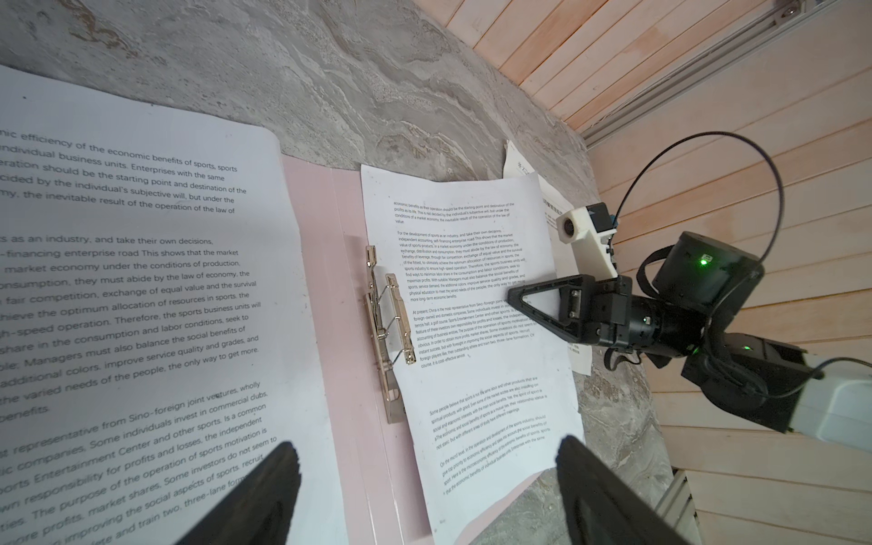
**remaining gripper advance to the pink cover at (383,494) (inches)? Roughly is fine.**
3 inches along the approach axis.

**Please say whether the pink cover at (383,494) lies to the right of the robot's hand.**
No

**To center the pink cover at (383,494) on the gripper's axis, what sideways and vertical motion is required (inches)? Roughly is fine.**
It's 1 inch to the left and 5 inches down.

